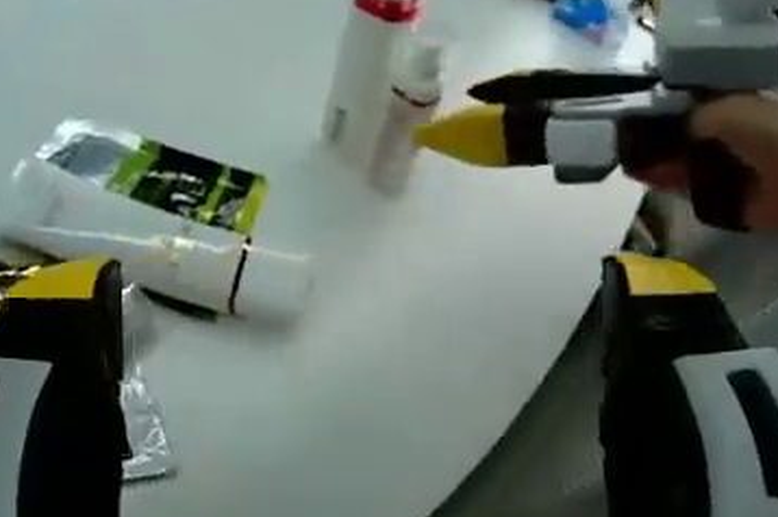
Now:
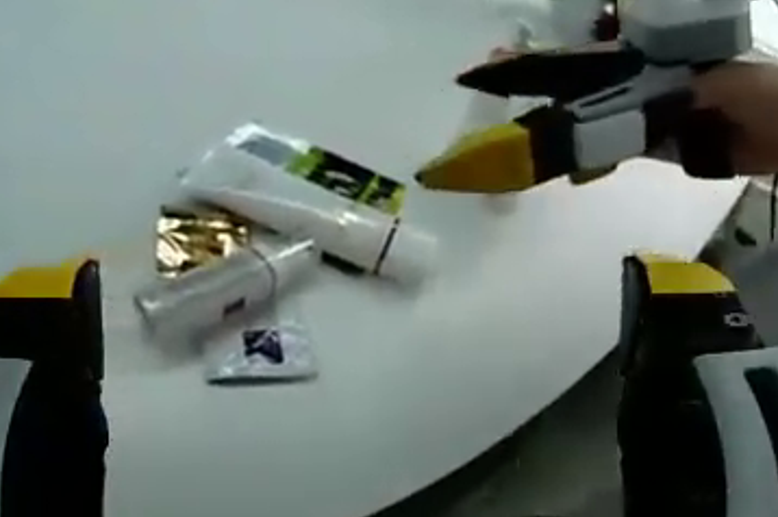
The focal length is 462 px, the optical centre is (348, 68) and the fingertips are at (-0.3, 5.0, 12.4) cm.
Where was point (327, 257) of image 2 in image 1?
[163, 301]
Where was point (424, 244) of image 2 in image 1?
[288, 269]
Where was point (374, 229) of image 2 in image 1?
[219, 255]
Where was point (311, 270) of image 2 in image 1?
[147, 323]
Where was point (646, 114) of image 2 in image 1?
[620, 125]
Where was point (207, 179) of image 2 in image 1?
[9, 214]
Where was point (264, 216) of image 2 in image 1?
[82, 255]
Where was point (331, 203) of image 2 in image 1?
[160, 226]
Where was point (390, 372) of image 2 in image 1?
[267, 453]
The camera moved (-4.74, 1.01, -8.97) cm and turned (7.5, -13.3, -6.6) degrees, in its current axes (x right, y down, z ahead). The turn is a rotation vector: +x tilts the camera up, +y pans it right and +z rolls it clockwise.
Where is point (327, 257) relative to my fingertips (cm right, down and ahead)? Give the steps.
Same point in image 1: (163, 301)
Lens distortion: too large to triangulate
Estimated depth ~ 30.2 cm
Right of the camera ~ -1.5 cm
Down from the camera ~ 13.1 cm
From the fingertips = (right, down, depth) - fingertips = (-1.5, 13.1, 30.2) - (-0.3, 5.0, 12.4) = (-1.2, 8.1, 17.8) cm
Between the fingers? no
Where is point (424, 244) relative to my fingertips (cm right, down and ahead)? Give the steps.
Same point in image 1: (288, 269)
Lens distortion: large, but it mostly cancels out here
Without the rotation = (288, 269) rotated by (-7.5, 13.3, 6.6) degrees = (367, 341)
Disparity in y = 341 - 244 = 97 px
Pixels from centre = 341 - 68 = 273 px
Depth = (focal length * move down - pixels from centre * move ahead) / disparity = (462 * 1.01 - 273 * (-8.97)) / 97 = (466.62 - (-2448.81)) / 97 = 2915.43 / 97 = 30.1 cm
Right of the camera ~ 5.3 cm
Down from the camera ~ 12.2 cm
From the fingertips = (right, down, depth) - fingertips = (5.3, 12.2, 30.1) - (-0.3, 5.0, 12.4) = (5.6, 7.2, 17.7) cm
Between the fingers? no
